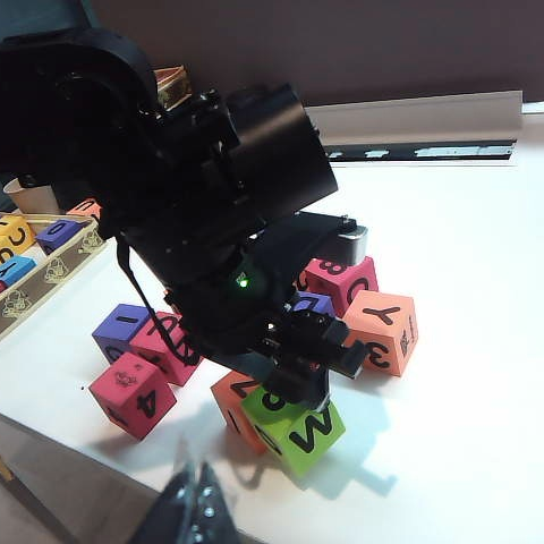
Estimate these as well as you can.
If y grows downward from the top of the photo, does the purple block at (64, 229) have a smaller y than the pink cube at (132, 391)?
Yes.
To get the purple block at (64, 229) sharp after focusing on the pink cube at (132, 391), would the focus have to move farther out?
Yes.
Suppose you skip the pink cube at (132, 391) except when it is farther from the camera than the purple block at (64, 229). Do you skip the pink cube at (132, 391)?
Yes.
I want a half-size crop that excludes the pink cube at (132, 391). Which half do I discard, left or right?
Left.
A horizontal line sweeps up the photo from the bottom edge. Which of the purple block at (64, 229) or the pink cube at (132, 391) does it touch first?
The pink cube.
